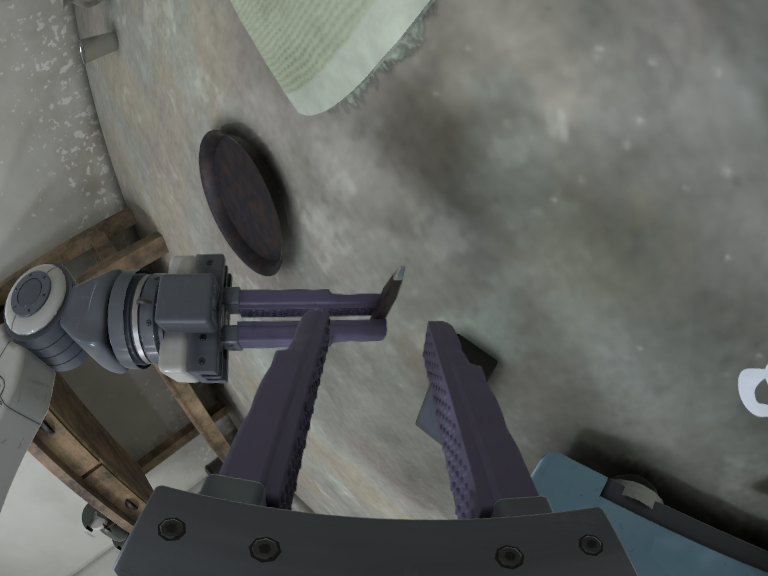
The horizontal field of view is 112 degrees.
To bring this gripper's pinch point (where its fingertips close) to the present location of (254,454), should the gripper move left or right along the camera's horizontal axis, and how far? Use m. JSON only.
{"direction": "left", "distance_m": 0.026}

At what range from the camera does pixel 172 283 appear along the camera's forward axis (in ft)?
0.698

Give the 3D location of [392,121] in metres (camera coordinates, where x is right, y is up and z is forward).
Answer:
(0.008, 0.147, 0.327)

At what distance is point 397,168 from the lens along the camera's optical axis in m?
0.353

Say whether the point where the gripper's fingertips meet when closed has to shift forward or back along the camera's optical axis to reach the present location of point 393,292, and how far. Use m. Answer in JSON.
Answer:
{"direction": "forward", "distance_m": 0.057}

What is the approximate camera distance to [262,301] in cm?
25.2

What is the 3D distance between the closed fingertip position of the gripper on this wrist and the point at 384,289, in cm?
6.5

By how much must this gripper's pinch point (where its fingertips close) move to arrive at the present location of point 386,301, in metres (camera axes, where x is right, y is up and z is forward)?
(0.004, 0.012, 0.067)

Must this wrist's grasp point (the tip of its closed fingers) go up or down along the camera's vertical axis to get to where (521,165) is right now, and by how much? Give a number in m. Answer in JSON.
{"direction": "up", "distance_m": 0.109}

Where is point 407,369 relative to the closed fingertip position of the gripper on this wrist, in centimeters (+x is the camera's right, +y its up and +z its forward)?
(3.4, -9.0, 35.3)

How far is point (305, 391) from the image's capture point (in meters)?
0.107

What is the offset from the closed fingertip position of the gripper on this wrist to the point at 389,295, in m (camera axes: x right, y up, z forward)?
(0.006, 0.015, 0.060)

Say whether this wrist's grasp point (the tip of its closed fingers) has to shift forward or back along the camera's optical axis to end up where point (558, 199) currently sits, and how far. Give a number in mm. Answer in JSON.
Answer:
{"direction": "forward", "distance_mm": 93}

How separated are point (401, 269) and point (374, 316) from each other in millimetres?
69

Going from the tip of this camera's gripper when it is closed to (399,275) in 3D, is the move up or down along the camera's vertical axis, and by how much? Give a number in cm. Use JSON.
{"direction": "up", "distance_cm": 2.6}

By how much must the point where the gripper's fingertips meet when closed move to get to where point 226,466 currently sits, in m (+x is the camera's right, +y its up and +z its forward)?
(-0.031, -0.019, -0.093)

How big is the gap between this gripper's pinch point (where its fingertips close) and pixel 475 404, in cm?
6.9

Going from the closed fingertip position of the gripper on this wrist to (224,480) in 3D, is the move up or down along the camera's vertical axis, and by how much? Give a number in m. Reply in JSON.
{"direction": "down", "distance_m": 0.018}
